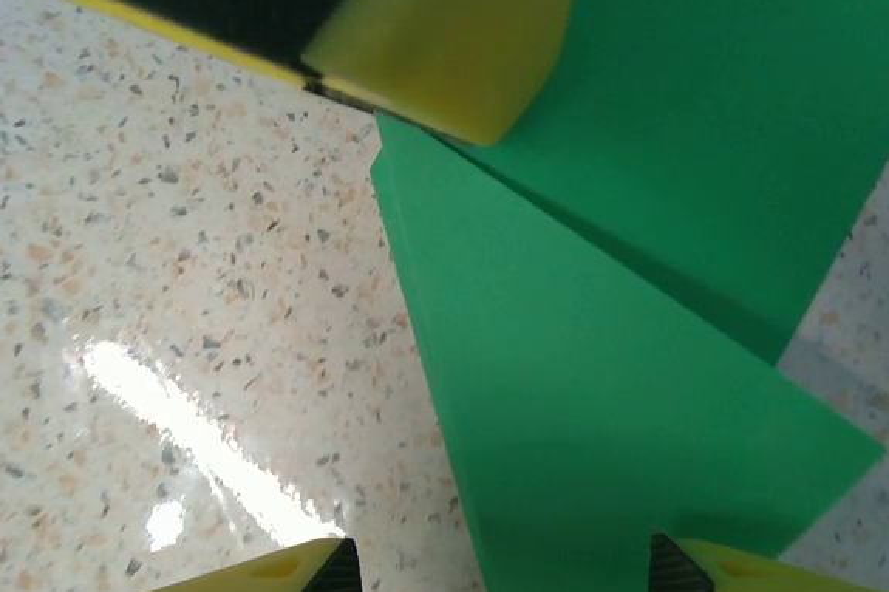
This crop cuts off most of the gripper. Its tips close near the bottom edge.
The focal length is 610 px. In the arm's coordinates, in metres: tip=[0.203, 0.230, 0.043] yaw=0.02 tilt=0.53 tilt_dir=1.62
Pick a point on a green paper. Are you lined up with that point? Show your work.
Green paper: pixel (606, 422)
Where the gripper would land: (508, 529)
Gap right in the picture: about 0.019 m
Gap up in the picture: about 0.021 m
Picture right, in the arm's axes = (cos(yaw), sin(yaw)) = (cos(0.02), sin(0.02)) = (1.000, 0.020)
Picture up, in the arm's axes = (-sin(yaw), cos(yaw)) = (-0.020, 1.000)
Move = gap right * picture right + gap up * picture up = 0.019 * (1.000, 0.020) + 0.021 * (-0.020, 1.000) = (0.019, 0.021) m
Target = tip + move = (0.203, 0.230) + (0.019, 0.021) = (0.222, 0.251) m
Length of the move = sqrt(0.019^2 + 0.021^2) = 0.028 m
Lined up (within 0.02 m)? 0.028 >= 0.02, so no
